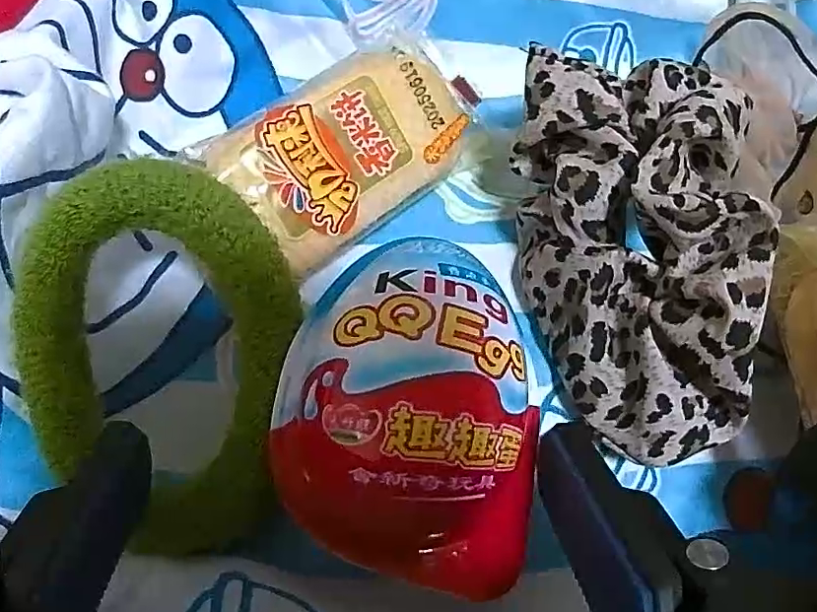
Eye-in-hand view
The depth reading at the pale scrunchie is 12.3 cm.
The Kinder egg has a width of 4.8 cm.
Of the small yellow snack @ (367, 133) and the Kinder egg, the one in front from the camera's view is the Kinder egg.
